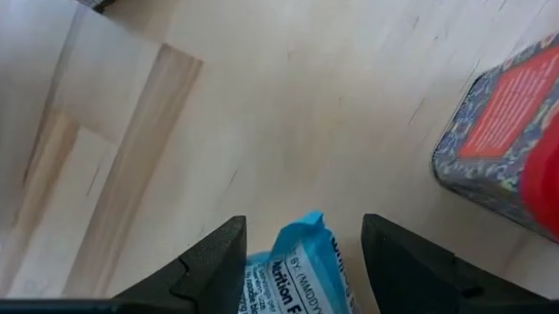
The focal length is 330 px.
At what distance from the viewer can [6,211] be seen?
0.17 metres

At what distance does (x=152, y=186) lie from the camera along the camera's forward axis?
0.15 meters

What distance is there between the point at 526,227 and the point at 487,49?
0.06 meters

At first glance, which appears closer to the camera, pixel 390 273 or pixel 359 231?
pixel 390 273

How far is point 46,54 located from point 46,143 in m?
0.04

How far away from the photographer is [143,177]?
0.15 metres

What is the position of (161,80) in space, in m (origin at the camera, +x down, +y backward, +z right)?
(-0.034, -0.150, -0.053)

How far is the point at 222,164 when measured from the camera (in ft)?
0.48

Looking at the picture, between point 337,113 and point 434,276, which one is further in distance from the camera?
point 337,113

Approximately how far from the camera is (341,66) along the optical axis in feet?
0.44

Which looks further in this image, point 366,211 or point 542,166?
point 366,211

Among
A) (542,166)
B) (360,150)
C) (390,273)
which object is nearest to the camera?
(542,166)

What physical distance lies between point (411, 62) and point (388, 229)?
69mm

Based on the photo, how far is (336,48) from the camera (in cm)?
13.3

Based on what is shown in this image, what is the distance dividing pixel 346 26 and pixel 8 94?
6.76 inches

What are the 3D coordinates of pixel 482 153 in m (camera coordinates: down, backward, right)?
(-0.001, -0.082, 0.050)

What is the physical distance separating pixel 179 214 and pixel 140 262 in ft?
0.11

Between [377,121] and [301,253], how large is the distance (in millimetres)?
62

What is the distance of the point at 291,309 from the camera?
0.10 meters

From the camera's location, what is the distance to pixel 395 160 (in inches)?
5.09

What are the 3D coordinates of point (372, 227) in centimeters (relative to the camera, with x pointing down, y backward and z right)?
(2.0, -9.5, 2.7)

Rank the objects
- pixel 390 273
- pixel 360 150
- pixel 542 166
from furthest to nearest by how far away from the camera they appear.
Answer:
pixel 360 150
pixel 390 273
pixel 542 166

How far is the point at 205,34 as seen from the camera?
0.476 ft
